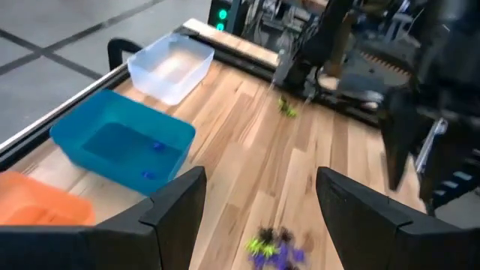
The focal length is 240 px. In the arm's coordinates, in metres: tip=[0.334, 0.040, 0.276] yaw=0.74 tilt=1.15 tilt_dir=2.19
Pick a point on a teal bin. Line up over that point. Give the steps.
Teal bin: pixel (121, 139)
Going straight down, the gripper lands: below the picture
Error right in the picture ≈ -0.168 m
Error up in the picture ≈ 0.243 m
Picture right, in the arm's axes = (cos(yaw), sin(yaw)) = (cos(0.74), sin(0.74)) = (0.738, 0.674)
Picture up, in the arm's axes = (-sin(yaw), cos(yaw)) = (-0.674, 0.738)
Move = error right × picture right + error up × picture up = -0.168 × (0.738, 0.674) + 0.243 × (-0.674, 0.738) = (-0.288, 0.066) m
Target = tip + move = (0.334, 0.040) + (-0.288, 0.066) = (0.046, 0.106) m
Length of the move = √((-0.288)² + 0.066²) = 0.295 m
Already lined up (within 0.02 m)? 0.295 ≥ 0.02, so no
